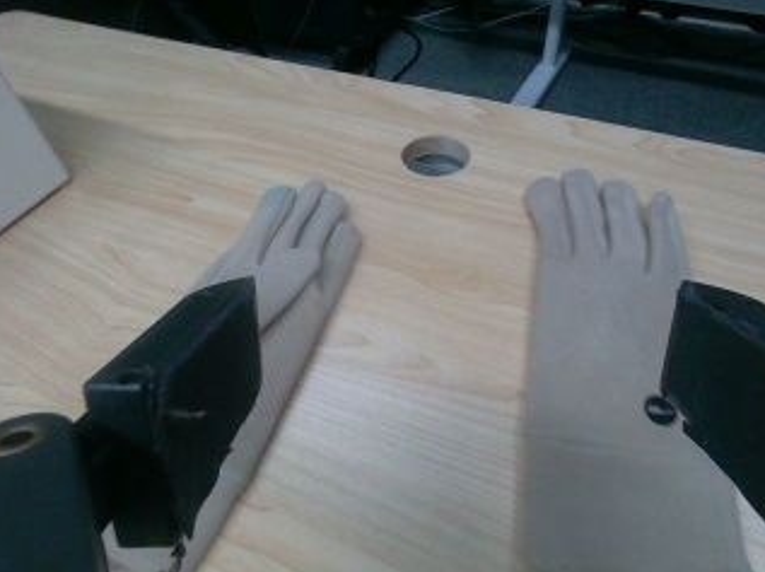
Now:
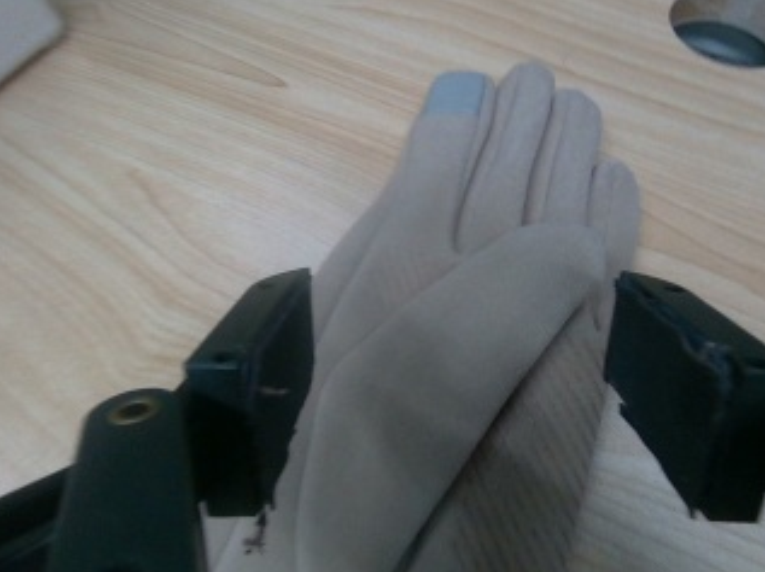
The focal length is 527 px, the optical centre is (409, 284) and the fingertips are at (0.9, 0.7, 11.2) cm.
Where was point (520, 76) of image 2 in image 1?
[307, 186]
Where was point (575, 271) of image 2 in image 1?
[307, 266]
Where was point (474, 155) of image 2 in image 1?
[277, 224]
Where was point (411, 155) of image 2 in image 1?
[248, 227]
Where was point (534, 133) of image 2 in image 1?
[305, 211]
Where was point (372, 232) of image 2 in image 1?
[224, 261]
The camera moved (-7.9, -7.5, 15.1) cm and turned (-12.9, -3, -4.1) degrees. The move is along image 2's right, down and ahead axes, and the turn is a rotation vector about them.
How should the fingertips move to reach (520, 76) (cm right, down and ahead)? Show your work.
In image 1: (307, 186)
Lens distortion: small
Without the rotation = (307, 186) rotated by (12.9, 3, 4.1) degrees = (341, 50)
Parallax in x = 341 - 520 = -179 px
Pixels from centre = 341 - 409 = -68 px
Depth = (focal length × move right - pixels from centre × move ahead) / parallax = (527 × (-7.9) - (-68) × 15.1) / (-179) = (-4163.3 - (-1026.8)) / (-179) = -3136.5 / (-179) = 17.5 cm
Right of the camera = (x - centre x) × depth / focal length = (520 - 409) × 17.5 / 527 = 3.7 cm
Down from the camera = (y - centre y) × depth / focal length = (76 - 284) × 17.5 / 527 = -6.9 cm
From the fingertips = (right, down, depth) - fingertips = (3.7, -6.9, 17.5) - (0.9, 0.7, 11.2) = (2.8, -7.6, 6.3) cm
Would closing now pinch that exact spot? no
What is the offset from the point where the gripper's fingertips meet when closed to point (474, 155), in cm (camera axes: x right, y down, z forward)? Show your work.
In image 1: (277, 224)
Lens distortion: small
Without the rotation = (277, 224) rotated by (12.9, 3, 4.1) degrees = (309, 91)
Parallax in x = 309 - 474 = -165 px
Pixels from centre = 309 - 409 = -100 px
Depth = (focal length × move right - pixels from centre × move ahead) / parallax = (527 × (-7.9) - (-100) × 15.1) / (-165) = (-4163.3 - (-1510)) / (-165) = -2653.3 / (-165) = 16.1 cm
Right of the camera = (x - centre x) × depth / focal length = (474 - 409) × 16.1 / 527 = 2.0 cm
Down from the camera = (y - centre y) × depth / focal length = (155 - 284) × 16.1 / 527 = -3.9 cm
From the fingertips = (right, down, depth) - fingertips = (2.0, -3.9, 16.1) - (0.9, 0.7, 11.2) = (1.1, -4.6, 4.9) cm
Would closing now pinch that exact spot? no
